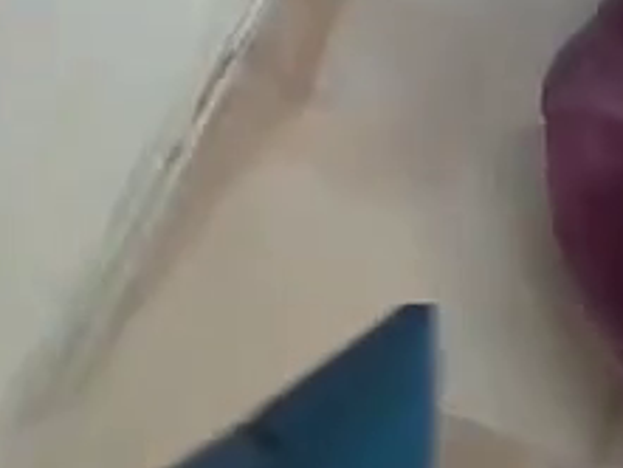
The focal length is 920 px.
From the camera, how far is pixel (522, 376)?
about 154 millimeters
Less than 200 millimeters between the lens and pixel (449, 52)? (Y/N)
Y
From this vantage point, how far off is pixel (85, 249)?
about 160 millimeters
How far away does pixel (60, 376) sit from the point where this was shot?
about 158 millimeters
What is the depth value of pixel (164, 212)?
about 160 millimeters
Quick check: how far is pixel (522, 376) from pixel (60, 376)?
about 74 millimeters
